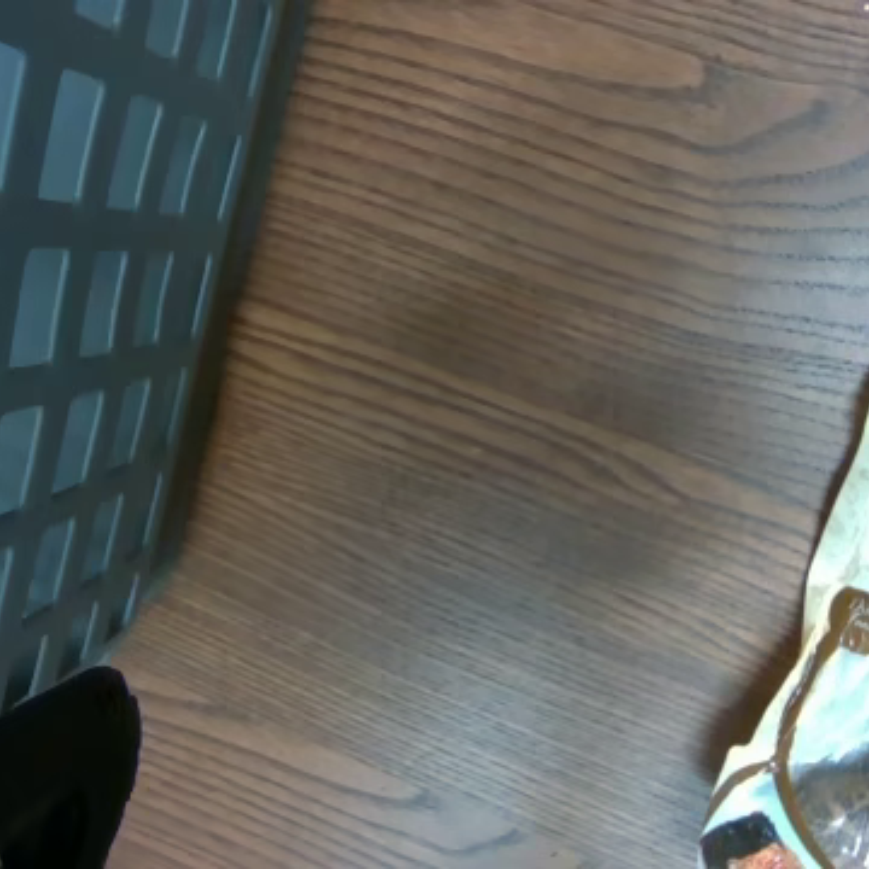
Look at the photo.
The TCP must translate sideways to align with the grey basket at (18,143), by 9.3 centimeters to the left.
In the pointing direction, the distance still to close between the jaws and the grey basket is 7.7 centimeters.
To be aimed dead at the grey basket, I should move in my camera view up.
